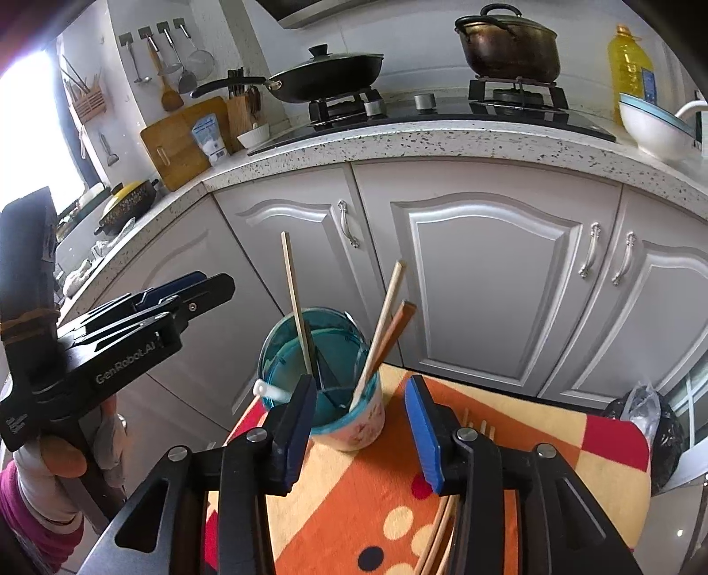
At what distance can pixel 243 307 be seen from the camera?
0.82 metres

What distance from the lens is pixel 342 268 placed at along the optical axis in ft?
2.07

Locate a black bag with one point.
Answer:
[667, 444]

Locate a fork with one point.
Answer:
(484, 425)

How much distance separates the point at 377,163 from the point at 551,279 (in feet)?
1.17

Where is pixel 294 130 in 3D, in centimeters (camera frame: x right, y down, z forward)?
(-17.4, -50.9, 62.0)

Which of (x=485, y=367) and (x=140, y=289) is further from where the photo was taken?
(x=485, y=367)

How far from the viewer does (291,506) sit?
267 mm

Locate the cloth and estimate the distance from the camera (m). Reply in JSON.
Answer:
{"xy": [532, 427], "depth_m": 0.254}

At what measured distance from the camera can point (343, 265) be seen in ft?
2.05

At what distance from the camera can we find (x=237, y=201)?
60.5 centimetres

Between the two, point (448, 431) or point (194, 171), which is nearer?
point (448, 431)

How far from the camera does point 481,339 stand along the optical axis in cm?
59.5

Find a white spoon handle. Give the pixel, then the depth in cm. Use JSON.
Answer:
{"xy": [270, 391], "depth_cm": 24.5}

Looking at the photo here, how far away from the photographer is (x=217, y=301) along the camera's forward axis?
15.4cm

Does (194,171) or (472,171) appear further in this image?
(194,171)

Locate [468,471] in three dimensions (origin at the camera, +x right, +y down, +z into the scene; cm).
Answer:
(3.3, 4.6, 6.5)

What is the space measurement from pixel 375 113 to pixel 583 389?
2.704 feet

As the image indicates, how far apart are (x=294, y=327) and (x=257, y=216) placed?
461mm

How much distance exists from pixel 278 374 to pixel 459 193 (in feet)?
1.17

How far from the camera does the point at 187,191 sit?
0.54m
